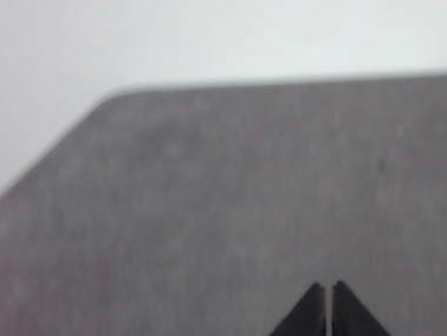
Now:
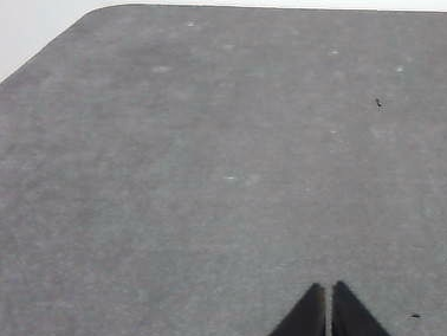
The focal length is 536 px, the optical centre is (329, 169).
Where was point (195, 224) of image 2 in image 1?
[210, 300]
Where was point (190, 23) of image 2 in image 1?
[200, 103]
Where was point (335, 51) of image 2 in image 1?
[338, 119]
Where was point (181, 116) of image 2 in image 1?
[194, 194]
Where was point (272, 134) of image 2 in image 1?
[281, 205]
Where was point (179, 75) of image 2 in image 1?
[190, 154]
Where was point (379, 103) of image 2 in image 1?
[382, 167]
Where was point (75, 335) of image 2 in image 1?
out of view
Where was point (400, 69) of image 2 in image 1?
[401, 132]
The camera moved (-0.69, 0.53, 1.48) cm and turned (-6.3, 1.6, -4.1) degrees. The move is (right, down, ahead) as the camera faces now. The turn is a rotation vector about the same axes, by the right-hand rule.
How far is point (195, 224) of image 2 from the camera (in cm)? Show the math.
Match in image 1: (210, 300)
Lens distortion: small
Without the rotation = (210, 300) rotated by (6.3, -1.6, 4.1) degrees = (190, 230)
Disparity in y = 230 - 224 = 6 px, too small to triangulate
Depth by eye ≈ 32.5 cm
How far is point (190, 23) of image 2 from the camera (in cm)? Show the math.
Match in image 1: (200, 103)
Lens distortion: small
Without the rotation = (200, 103) rotated by (6.3, -1.6, 4.1) degrees = (189, 31)
Disparity in y = 31 - 23 = 8 px, too small to triangulate
Depth by eye ≈ 63.2 cm
